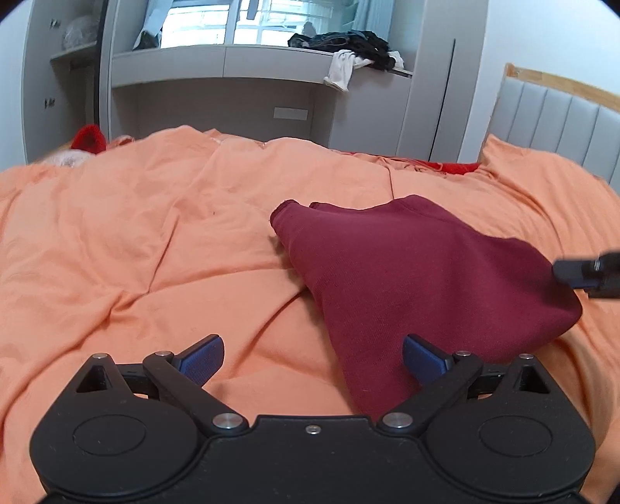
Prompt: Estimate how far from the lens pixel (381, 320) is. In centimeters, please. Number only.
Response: 18.6

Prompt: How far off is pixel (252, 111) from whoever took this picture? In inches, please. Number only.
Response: 74.1

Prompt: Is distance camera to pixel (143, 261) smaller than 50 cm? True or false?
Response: true

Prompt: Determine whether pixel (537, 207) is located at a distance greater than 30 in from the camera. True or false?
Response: false

